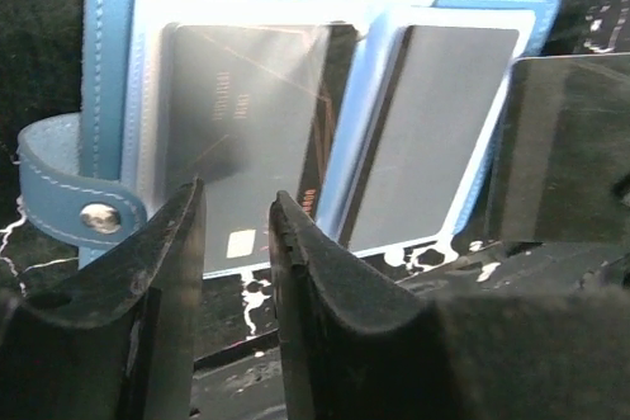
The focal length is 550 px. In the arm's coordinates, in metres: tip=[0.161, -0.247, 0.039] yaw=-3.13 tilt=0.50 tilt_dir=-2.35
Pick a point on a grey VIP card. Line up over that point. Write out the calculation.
Grey VIP card: pixel (254, 79)
Where the gripper would land: (216, 167)
Error right in the picture ~ 0.011 m
Error up in the picture ~ 0.026 m
Picture right, in the arm's axes = (cos(yaw), sin(yaw)) = (cos(-3.13), sin(-3.13)) = (-1.000, -0.012)
Picture up, in the arm's axes = (-sin(yaw), cos(yaw)) = (0.012, -1.000)
Move = error right * picture right + error up * picture up = 0.011 * (-1.000, -0.012) + 0.026 * (0.012, -1.000) = (-0.011, -0.026) m
New position = tip + move = (0.161, -0.247) + (-0.011, -0.026) = (0.150, -0.273) m
Length of the move = sqrt((-0.011)**2 + (-0.026)**2) = 0.028 m
Lined up before the move (within 0.02 m)? 0.028 >= 0.02, so no
